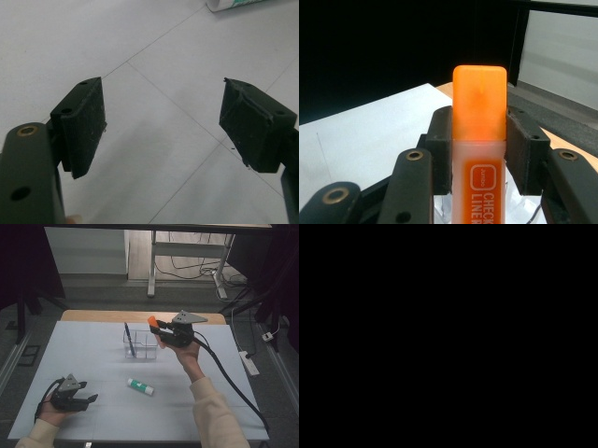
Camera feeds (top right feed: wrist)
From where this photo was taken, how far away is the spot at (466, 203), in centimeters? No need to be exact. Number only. 9
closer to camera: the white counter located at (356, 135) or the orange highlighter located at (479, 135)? orange highlighter
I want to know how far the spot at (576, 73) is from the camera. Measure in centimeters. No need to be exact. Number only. 144
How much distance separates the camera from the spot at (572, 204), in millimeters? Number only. 52
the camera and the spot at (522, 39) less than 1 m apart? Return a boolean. False
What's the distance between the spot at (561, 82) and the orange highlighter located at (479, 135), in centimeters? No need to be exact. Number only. 173
